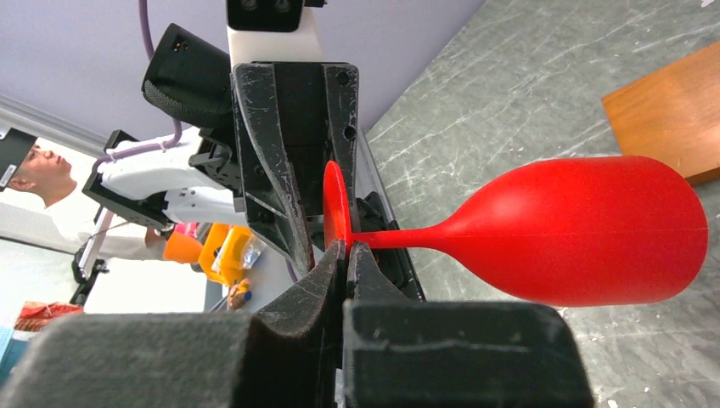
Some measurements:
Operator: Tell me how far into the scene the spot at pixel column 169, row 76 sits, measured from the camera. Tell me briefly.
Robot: Depth: 253 mm.
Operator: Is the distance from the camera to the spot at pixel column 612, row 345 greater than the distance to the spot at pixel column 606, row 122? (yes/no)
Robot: no
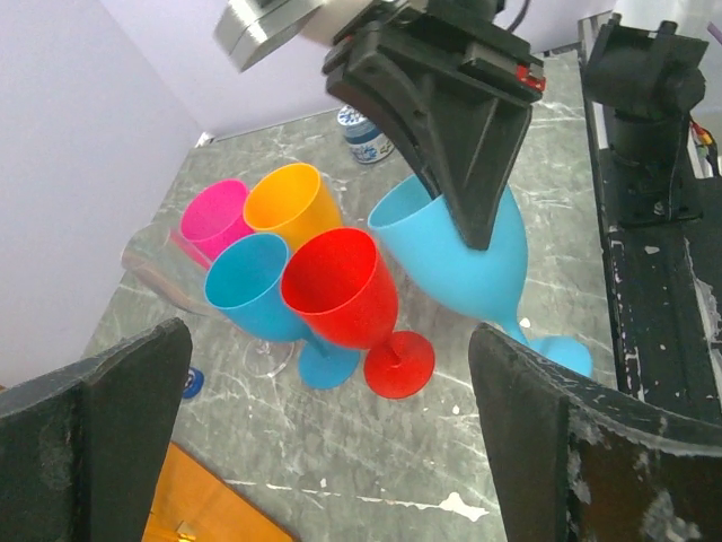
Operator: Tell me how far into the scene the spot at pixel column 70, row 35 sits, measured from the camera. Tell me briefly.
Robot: Depth: 739 mm.
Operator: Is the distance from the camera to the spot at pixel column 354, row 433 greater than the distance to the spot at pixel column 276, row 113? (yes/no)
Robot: no
